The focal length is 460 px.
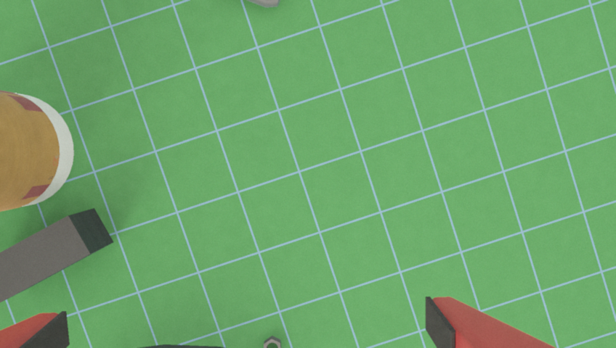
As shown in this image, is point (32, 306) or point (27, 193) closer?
point (27, 193)

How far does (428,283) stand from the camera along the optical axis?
0.878 ft

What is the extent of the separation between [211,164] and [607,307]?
245 millimetres

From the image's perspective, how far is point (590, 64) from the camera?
260 millimetres

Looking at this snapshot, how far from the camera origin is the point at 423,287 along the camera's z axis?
0.878 ft

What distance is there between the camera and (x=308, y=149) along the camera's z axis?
0.862 ft

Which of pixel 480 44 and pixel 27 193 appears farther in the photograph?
pixel 480 44

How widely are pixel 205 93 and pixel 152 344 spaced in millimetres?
150

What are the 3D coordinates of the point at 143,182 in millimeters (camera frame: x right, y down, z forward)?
(-94, 5, 263)

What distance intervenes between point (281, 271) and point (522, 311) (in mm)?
143

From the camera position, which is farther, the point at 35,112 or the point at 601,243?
the point at 601,243

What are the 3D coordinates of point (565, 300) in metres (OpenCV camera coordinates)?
(0.151, 0.074, 0.268)

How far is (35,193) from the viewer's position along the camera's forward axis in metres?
0.241

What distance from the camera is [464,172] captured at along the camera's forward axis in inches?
10.38

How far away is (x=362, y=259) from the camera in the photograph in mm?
266

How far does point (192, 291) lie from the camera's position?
267mm

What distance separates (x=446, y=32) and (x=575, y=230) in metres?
0.136
